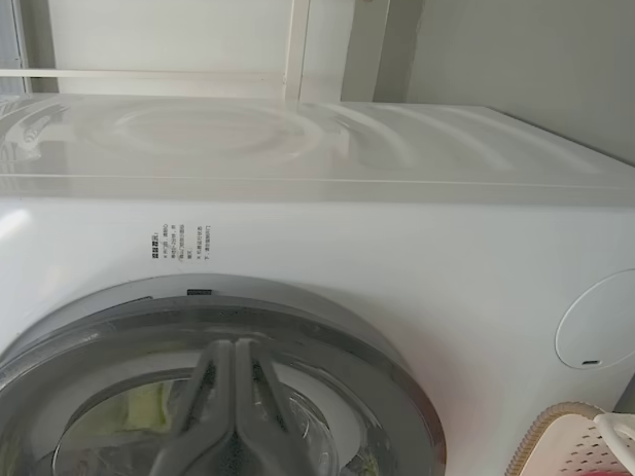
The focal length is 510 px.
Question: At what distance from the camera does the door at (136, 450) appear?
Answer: 0.459 m.

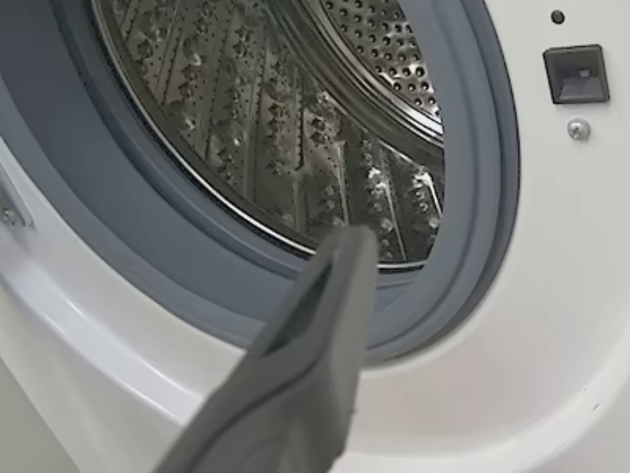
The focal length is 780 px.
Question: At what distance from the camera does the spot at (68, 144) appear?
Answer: 0.476 m.

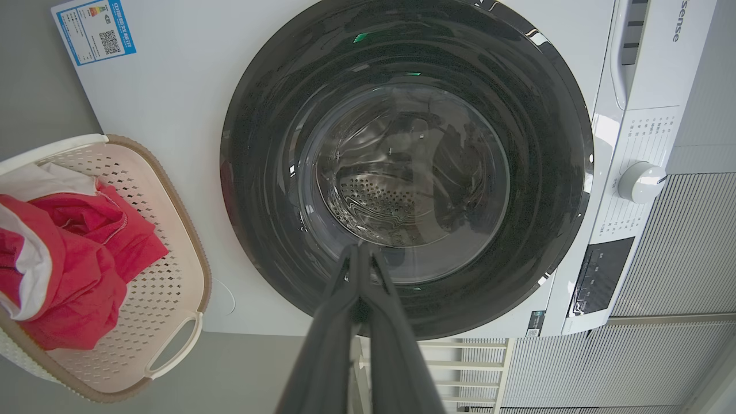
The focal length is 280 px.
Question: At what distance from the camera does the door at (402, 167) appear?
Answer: 0.404 m.

